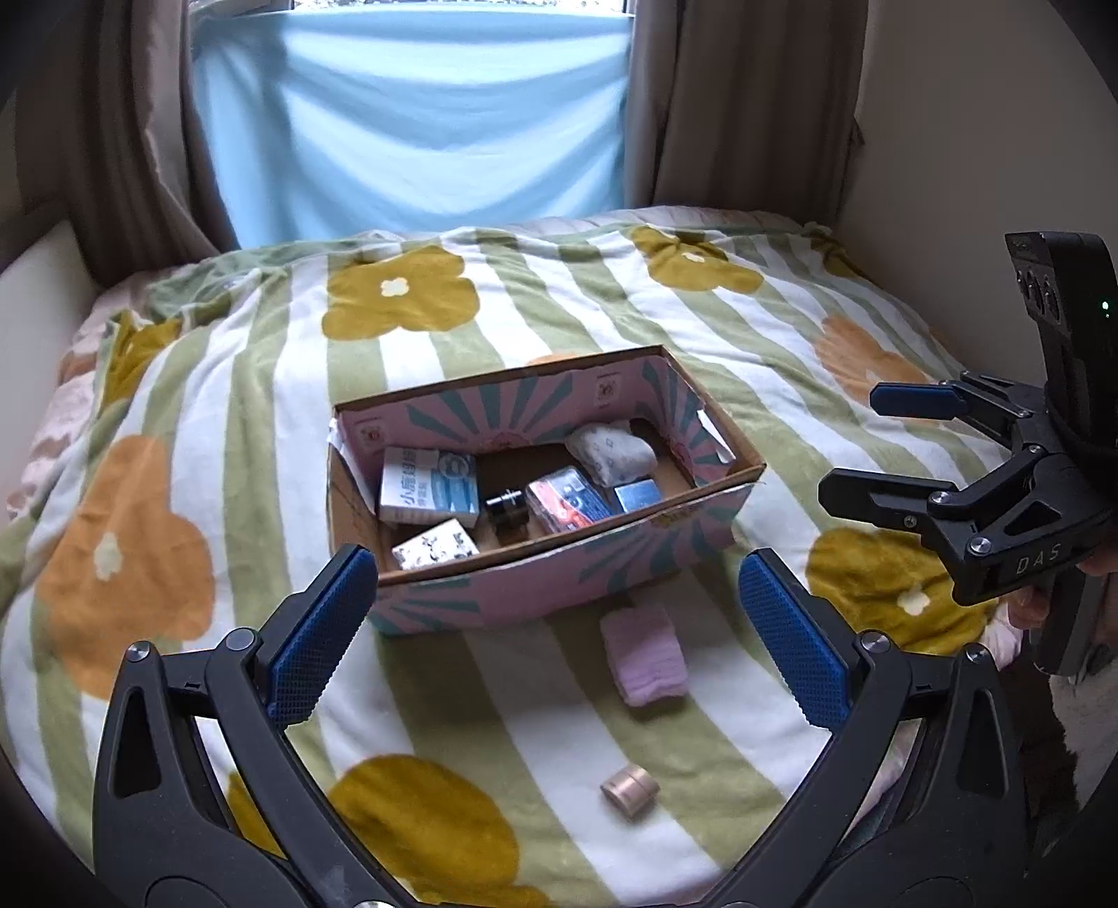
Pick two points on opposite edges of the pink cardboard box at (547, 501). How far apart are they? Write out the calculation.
True size ~ 20.5 cm
Edges: (521, 368), (568, 606)
Size in the image = sqrt((568 - 521)**2 + (606 - 368)**2) = 243 px
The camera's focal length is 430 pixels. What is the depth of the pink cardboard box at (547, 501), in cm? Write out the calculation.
Distance from the camera = focal length * true size / size in the image = 430 * 20.5 / 243 = 36.3 cm
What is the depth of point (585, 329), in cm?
59.0
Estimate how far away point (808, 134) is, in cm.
91.9
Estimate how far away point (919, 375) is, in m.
0.601
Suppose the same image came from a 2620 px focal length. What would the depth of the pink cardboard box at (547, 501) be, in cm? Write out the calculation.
Distance from the camera = focal length * true size / size in the image = 2620 * 20.5 / 243 = 221.0 cm
